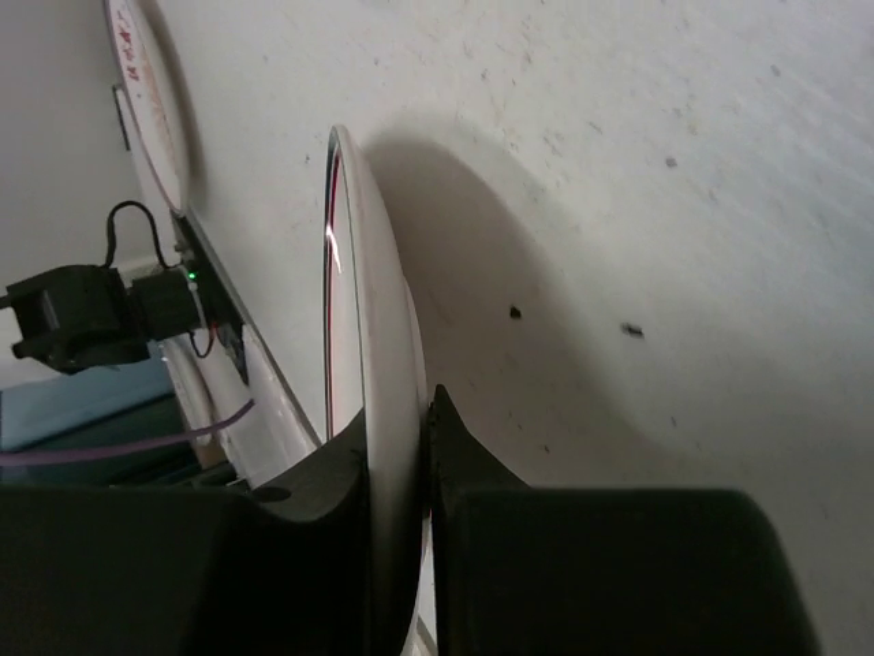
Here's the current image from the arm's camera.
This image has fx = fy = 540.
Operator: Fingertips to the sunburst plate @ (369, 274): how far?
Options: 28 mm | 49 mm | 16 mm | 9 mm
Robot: 49 mm
